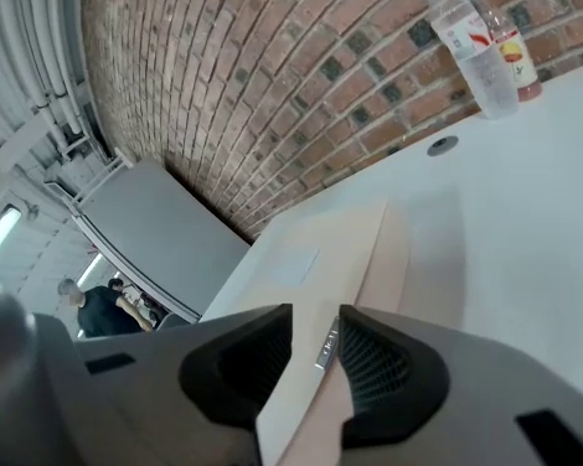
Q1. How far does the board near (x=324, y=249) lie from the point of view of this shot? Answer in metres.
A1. 0.203

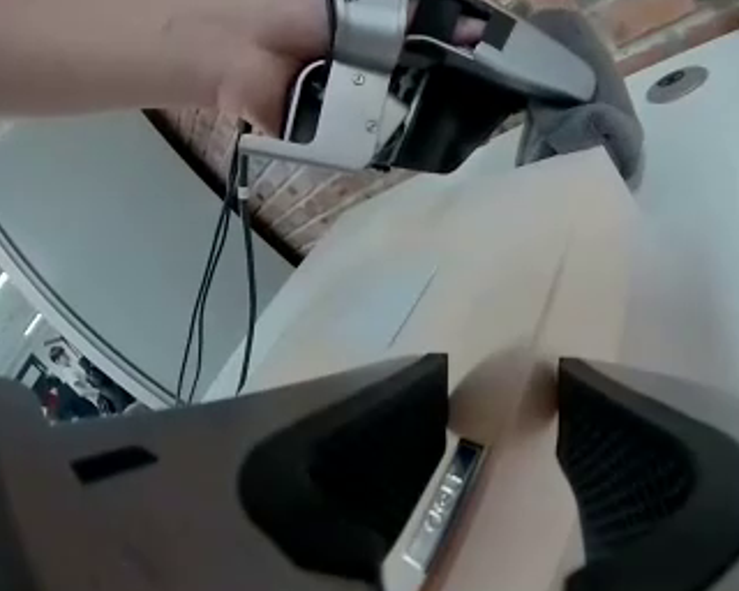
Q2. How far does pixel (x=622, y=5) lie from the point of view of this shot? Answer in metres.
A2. 0.194

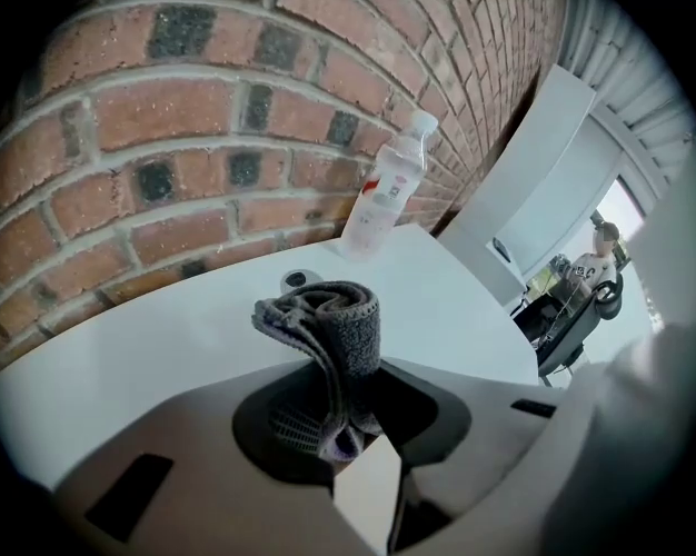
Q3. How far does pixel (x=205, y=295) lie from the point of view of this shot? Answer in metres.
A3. 0.154

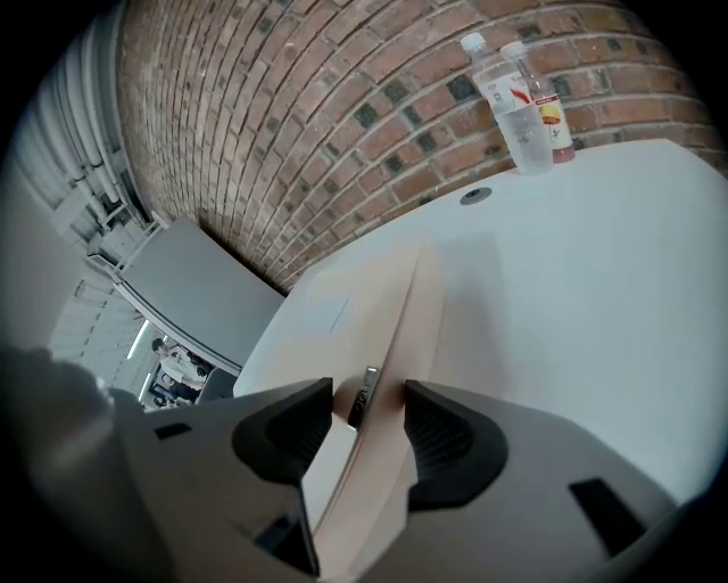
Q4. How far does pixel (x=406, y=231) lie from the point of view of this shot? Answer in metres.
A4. 0.339

